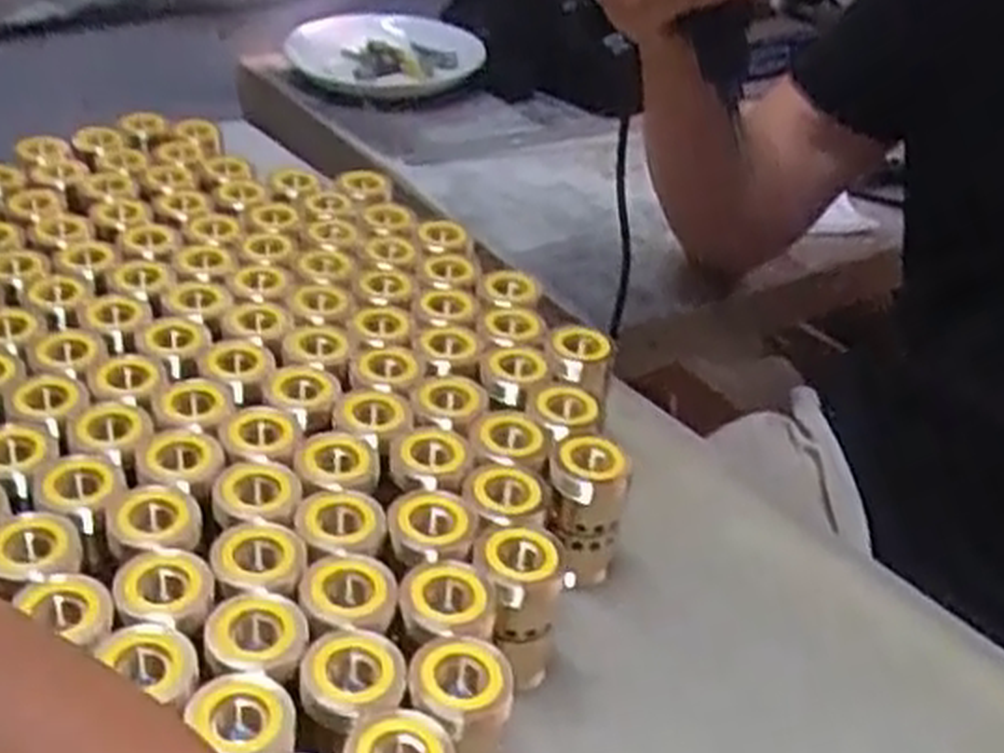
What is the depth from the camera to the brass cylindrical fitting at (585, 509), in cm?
53.0
